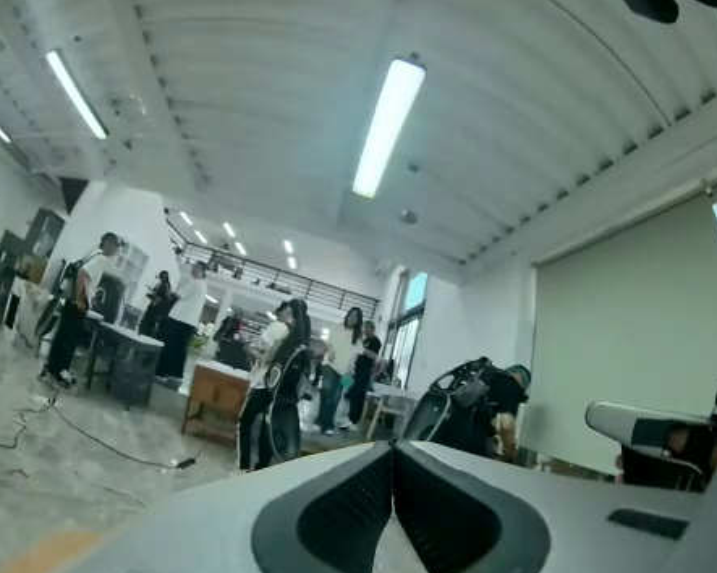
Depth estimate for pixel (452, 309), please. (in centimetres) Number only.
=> 334
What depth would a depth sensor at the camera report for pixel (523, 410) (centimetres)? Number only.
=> 176
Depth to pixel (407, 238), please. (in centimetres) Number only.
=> 319
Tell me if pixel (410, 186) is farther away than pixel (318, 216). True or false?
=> false
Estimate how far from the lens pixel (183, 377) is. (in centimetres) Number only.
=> 295
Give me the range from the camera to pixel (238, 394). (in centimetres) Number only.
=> 219
